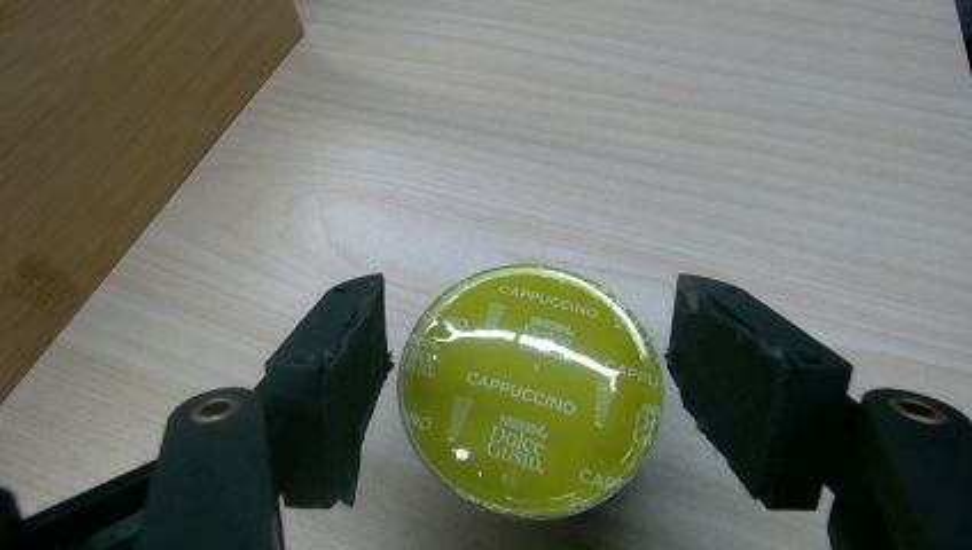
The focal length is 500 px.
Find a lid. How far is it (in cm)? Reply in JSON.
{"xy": [530, 372], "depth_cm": 8.4}
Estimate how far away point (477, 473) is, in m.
0.08
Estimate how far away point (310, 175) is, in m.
0.18
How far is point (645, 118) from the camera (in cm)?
18.9
